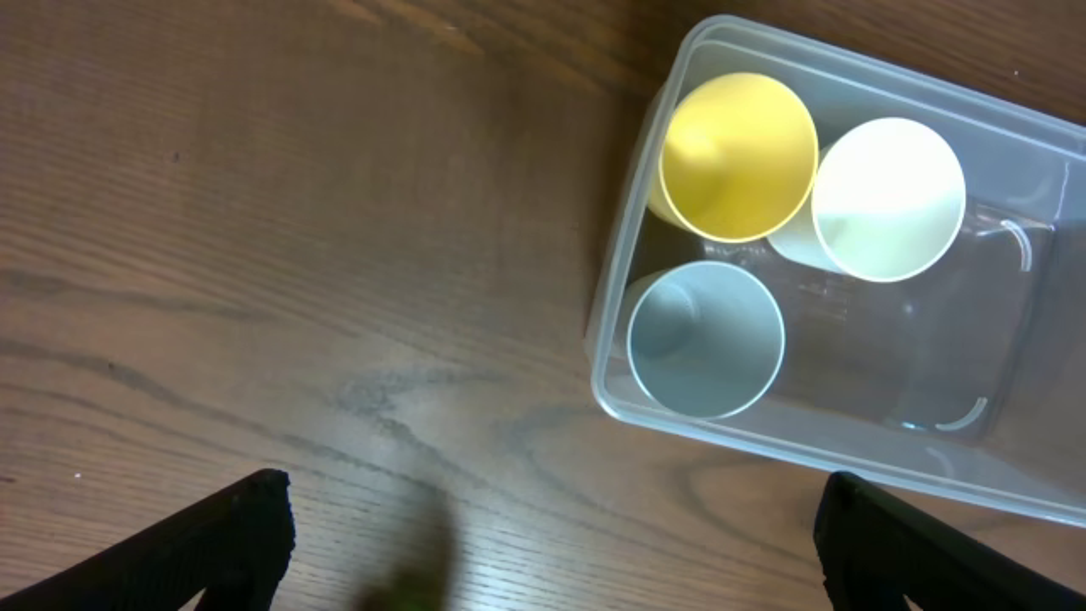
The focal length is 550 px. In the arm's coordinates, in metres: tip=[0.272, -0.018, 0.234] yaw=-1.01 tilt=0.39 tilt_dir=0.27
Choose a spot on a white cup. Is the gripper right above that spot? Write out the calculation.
White cup: at (699, 333)
Spot straight below the gripper: (499, 328)
Gap right in the image ~ 0.122 m
Gap up in the image ~ -0.002 m
Image right, in the arm's axes = (cos(yaw), sin(yaw)) = (cos(-1.01), sin(-1.01)) = (0.532, -0.847)
Image up, in the arm's axes = (-sin(yaw), cos(yaw)) = (0.847, 0.532)
Move = gap right * image right + gap up * image up = 0.122 * (0.532, -0.847) + (-0.002) * (0.847, 0.532) = (0.063, -0.104) m
Target = tip + move = (0.272, -0.018) + (0.063, -0.104) = (0.335, -0.122) m
Length of the move = sqrt(0.063**2 + (-0.104)**2) = 0.122 m
Lined up (within 0.02 m)? 0.122 >= 0.02, so no
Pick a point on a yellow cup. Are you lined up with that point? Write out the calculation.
Yellow cup: at (737, 168)
Spot straight below the gripper: (499, 328)
Gap right in the image ~ 0.140 m
Gap up in the image ~ 0.096 m
Image right, in the arm's axes = (cos(yaw), sin(yaw)) = (cos(-1.01), sin(-1.01)) = (0.532, -0.847)
Image up, in the arm's axes = (-sin(yaw), cos(yaw)) = (0.847, 0.532)
Move = gap right * image right + gap up * image up = 0.140 * (0.532, -0.847) + 0.096 * (0.847, 0.532) = (0.156, -0.068) m
Target = tip + move = (0.272, -0.018) + (0.156, -0.068) = (0.428, -0.086) m
Length of the move = sqrt(0.156**2 + (-0.068)**2) = 0.170 m
Lined up (within 0.02 m)? 0.170 >= 0.02, so no
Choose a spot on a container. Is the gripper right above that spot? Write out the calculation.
Container: at (925, 396)
Spot straight below the gripper: (499, 328)
Gap right in the image ~ 0.285 m
Gap up in the image ~ -0.048 m
Image right, in the arm's axes = (cos(yaw), sin(yaw)) = (cos(-1.01), sin(-1.01)) = (0.532, -0.847)
Image up, in the arm's axes = (-sin(yaw), cos(yaw)) = (0.847, 0.532)
Move = gap right * image right + gap up * image up = 0.285 * (0.532, -0.847) + (-0.048) * (0.847, 0.532) = (0.111, -0.267) m
Target = tip + move = (0.272, -0.018) + (0.111, -0.267) = (0.383, -0.285) m
Length of the move = sqrt(0.111**2 + (-0.267)**2) = 0.289 m
Lined up (within 0.02 m)? 0.289 >= 0.02, so no
